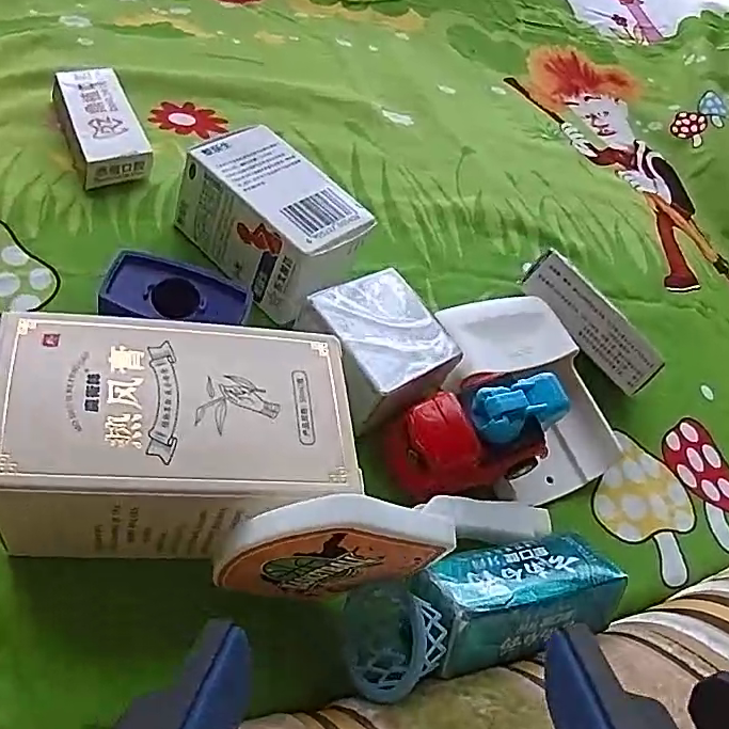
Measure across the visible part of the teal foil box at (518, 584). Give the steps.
Physical size: about 3.4 cm
Edge pixels: (507, 545), (538, 648)
Apparent size = sqrt((538 - 507)^2 + (648 - 545)^2) = 108 px
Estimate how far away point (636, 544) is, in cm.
26.7
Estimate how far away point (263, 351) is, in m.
0.175
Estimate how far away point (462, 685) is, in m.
0.181
